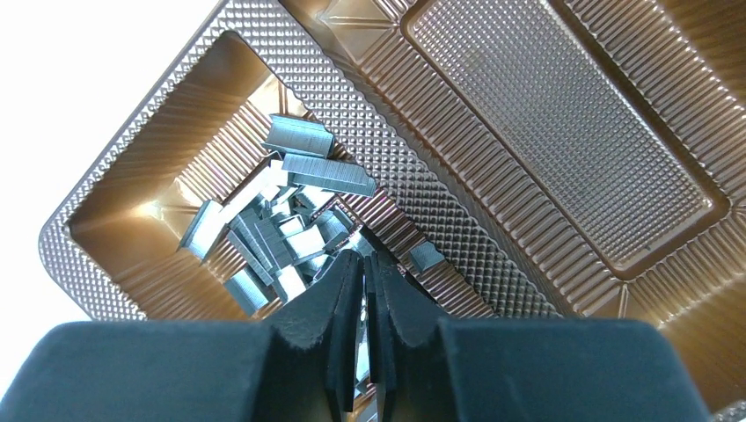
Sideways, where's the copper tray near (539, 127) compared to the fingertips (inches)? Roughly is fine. Should be 3 inches right.
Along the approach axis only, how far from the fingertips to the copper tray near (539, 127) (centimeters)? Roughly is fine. Estimated 4 centimeters.
